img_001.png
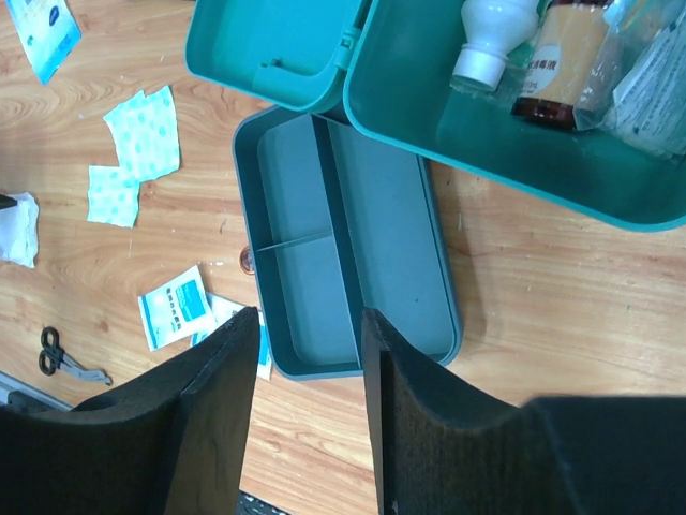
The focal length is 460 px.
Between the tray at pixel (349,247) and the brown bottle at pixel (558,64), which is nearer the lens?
The brown bottle sits closer.

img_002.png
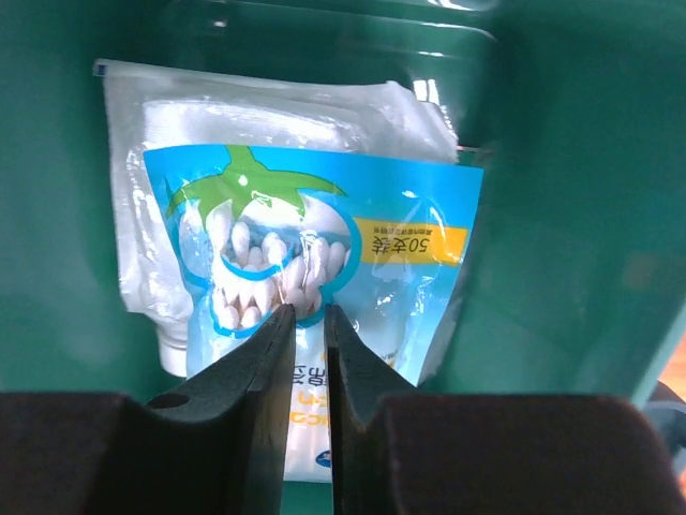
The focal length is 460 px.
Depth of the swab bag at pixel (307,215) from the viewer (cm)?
Close to 14 centimetres.

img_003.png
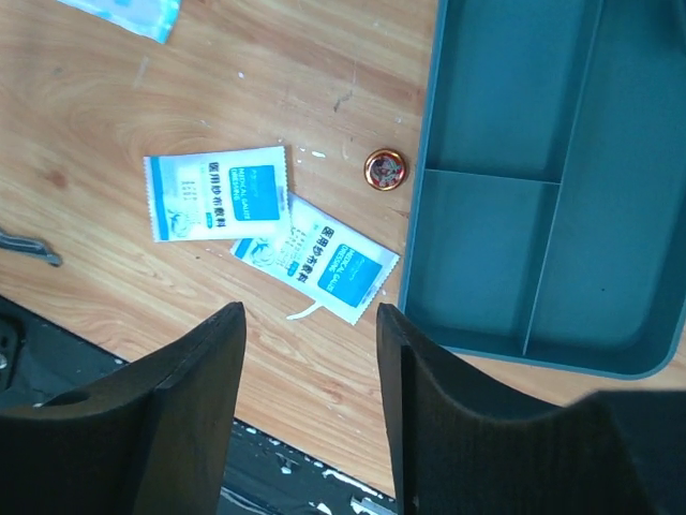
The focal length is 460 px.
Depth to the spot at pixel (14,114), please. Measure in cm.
32 centimetres from the camera.

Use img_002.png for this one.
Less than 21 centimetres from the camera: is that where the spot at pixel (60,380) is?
yes

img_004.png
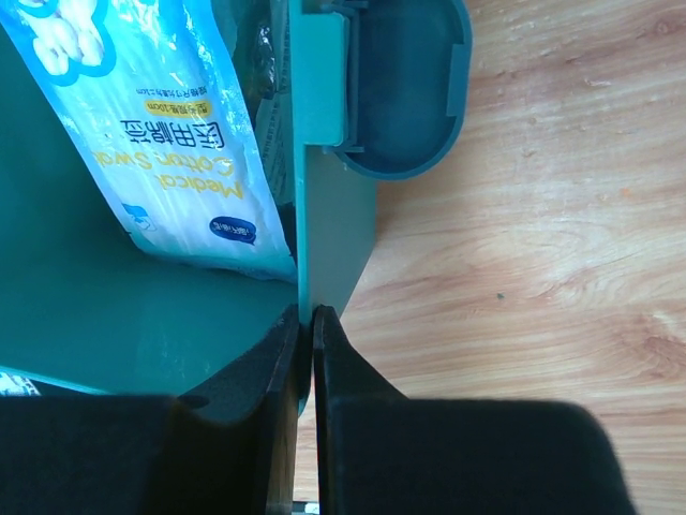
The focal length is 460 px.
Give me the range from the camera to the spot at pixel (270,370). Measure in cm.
That's 9 centimetres.

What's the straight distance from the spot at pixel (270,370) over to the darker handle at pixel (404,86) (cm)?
My estimate is 7 centimetres.

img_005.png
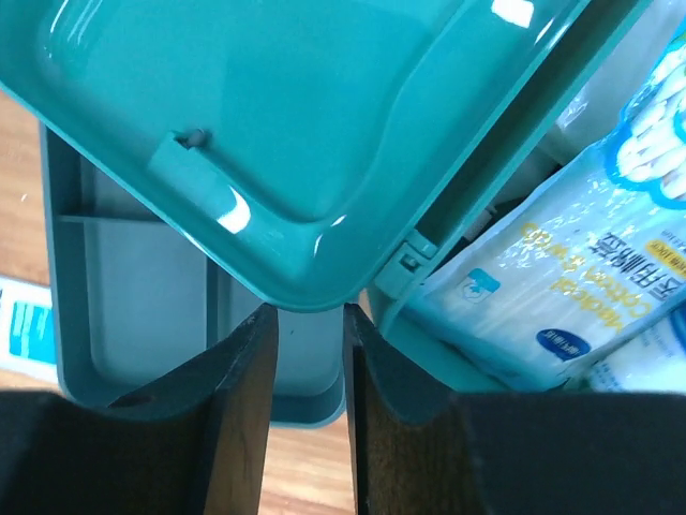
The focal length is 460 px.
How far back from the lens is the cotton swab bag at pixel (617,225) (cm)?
Depth: 18 centimetres.

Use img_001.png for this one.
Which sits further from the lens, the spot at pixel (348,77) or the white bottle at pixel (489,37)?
The farther one is the white bottle at pixel (489,37).

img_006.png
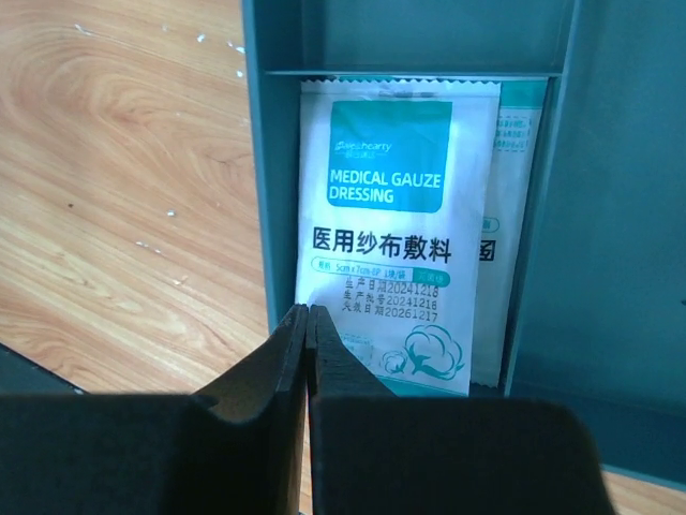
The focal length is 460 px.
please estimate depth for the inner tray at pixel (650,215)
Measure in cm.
Estimated at 13 centimetres.

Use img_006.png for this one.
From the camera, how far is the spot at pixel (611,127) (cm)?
About 12 centimetres.

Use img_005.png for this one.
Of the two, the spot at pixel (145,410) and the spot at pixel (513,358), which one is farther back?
Farther: the spot at pixel (513,358)

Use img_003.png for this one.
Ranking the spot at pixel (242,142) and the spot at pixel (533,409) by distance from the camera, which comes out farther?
That's the spot at pixel (242,142).

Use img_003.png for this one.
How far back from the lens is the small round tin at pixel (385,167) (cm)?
28 centimetres, roughly.

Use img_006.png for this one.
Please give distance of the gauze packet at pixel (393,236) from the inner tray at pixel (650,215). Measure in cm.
I'd say 7 centimetres.

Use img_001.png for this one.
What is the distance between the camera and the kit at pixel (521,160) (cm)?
30 centimetres.

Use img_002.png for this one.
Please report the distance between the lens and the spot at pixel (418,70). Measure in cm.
Estimated at 18 centimetres.

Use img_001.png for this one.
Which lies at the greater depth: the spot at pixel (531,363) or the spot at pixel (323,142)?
My answer is the spot at pixel (323,142).

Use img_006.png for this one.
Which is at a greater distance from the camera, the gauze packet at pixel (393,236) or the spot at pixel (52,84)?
The spot at pixel (52,84) lies farther out.

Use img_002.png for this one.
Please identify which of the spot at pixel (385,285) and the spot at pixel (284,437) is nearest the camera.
The spot at pixel (284,437), it seems.

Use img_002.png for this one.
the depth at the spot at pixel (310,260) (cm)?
Around 15 centimetres.

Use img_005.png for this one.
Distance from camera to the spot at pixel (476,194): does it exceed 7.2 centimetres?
yes

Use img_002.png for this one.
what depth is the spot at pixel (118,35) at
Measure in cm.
About 16 centimetres.

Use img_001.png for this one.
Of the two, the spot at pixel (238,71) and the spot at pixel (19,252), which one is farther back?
The more distant is the spot at pixel (19,252).

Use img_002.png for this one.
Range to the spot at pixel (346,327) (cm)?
Looks like 12 centimetres.

